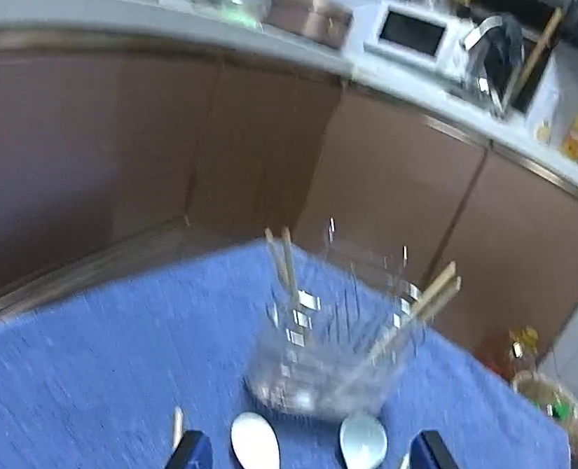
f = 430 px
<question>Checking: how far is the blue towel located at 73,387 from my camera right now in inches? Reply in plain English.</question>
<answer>It's about 13.5 in away.</answer>
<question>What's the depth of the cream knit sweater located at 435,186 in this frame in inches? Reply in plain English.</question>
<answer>I can't see the cream knit sweater here.</answer>
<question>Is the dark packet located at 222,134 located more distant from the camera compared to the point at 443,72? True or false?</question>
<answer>This image doesn't seem to have a dark packet in it.</answer>
